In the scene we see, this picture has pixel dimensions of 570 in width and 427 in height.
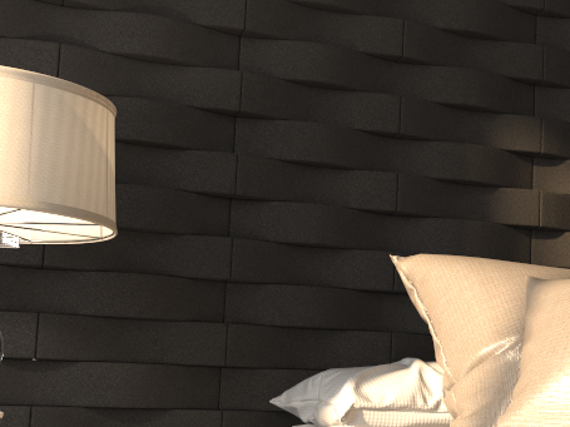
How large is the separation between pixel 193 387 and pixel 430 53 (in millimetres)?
1027

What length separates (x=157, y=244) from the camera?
2625mm

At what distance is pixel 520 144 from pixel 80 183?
1336 mm

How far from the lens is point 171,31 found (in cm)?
267

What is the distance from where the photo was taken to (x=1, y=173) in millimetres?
1848

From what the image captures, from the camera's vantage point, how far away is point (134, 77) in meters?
2.67

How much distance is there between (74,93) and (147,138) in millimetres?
667

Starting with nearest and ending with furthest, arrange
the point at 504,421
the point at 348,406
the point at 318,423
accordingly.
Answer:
1. the point at 504,421
2. the point at 348,406
3. the point at 318,423

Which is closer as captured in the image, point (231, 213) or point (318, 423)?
point (318, 423)

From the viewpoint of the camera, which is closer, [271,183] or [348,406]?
[348,406]

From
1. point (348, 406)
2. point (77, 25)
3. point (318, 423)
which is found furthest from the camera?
point (77, 25)

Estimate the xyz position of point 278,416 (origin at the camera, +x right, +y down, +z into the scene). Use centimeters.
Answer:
(-1, 48, 263)

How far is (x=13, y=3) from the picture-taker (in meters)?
2.61

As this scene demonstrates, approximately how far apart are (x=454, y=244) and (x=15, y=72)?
1.26 metres

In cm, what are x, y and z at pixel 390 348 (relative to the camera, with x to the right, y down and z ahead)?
(25, 33, 269)

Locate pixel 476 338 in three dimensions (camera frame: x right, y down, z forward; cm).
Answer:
(37, 24, 211)

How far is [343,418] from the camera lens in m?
2.15

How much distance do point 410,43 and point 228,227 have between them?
0.66 m

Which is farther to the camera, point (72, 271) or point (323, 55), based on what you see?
point (323, 55)

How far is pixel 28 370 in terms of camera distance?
2.53 m

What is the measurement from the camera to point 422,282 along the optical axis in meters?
2.29

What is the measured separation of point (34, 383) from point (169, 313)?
0.32 meters

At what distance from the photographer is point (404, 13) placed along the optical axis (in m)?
2.88
